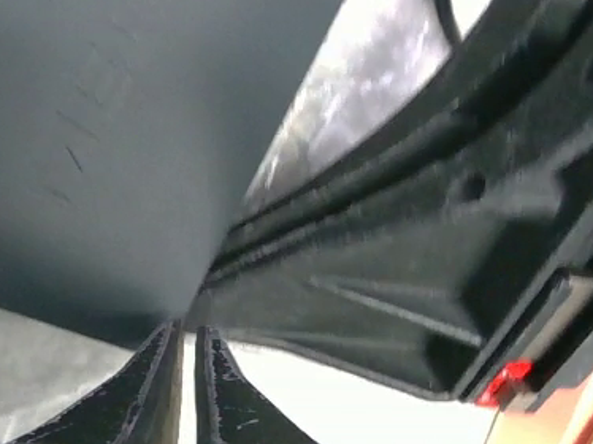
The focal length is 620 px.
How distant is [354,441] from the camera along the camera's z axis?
28.2 cm

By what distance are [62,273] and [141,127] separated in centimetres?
3.5

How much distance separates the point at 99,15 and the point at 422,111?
0.278 feet

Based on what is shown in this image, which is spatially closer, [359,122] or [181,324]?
[181,324]

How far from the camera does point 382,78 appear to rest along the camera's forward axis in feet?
0.744

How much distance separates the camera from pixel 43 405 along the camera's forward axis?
0.160 meters

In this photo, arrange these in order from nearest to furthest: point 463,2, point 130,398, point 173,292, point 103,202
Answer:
point 130,398
point 103,202
point 173,292
point 463,2

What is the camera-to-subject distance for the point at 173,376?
0.339 ft

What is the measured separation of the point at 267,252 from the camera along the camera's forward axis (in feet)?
0.527

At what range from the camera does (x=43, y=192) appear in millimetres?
119

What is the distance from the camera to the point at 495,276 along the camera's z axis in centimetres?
16.2

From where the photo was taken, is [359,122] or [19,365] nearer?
[19,365]

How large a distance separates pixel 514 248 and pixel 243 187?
6.7cm

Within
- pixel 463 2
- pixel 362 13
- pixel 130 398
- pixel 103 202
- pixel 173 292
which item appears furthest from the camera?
pixel 463 2

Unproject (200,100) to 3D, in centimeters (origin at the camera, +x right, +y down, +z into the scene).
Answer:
(-2.2, -2.7, 14.0)

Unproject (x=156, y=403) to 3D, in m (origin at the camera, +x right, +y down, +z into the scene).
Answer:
(-0.022, 0.028, 0.093)

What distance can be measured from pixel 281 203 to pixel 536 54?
0.070 metres

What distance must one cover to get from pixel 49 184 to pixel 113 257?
2.3cm

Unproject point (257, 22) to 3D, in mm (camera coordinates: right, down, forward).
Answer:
(-9, -46, 147)

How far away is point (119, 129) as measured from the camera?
0.127 m

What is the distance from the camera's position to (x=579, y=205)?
0.141m

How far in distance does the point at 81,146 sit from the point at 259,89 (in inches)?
1.89

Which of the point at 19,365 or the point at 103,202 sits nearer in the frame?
the point at 103,202
